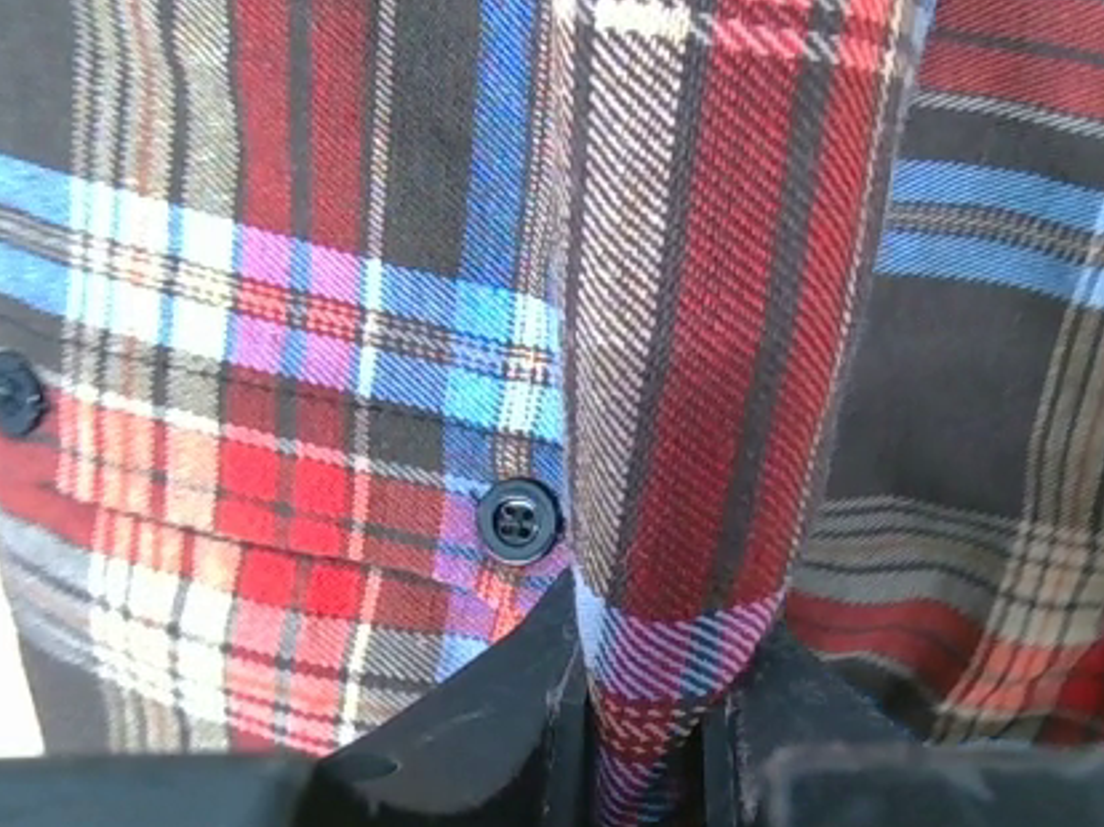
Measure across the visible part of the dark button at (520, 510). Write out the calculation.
Physical size ≈ 1.4 cm
Edge pixels: (520, 478), (520, 564)
Size in the image = 564 - 478 = 86 px
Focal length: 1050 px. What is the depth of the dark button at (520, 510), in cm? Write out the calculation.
Depth = focal length × physical size / size in the image = 1050 × 1.4 / 86 = 17.1 cm
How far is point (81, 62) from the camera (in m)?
0.148
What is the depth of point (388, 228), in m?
0.154
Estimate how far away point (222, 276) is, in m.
0.157
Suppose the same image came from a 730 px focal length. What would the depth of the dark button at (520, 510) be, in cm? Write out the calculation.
Depth = focal length × physical size / size in the image = 730 × 1.4 / 86 = 11.9 cm
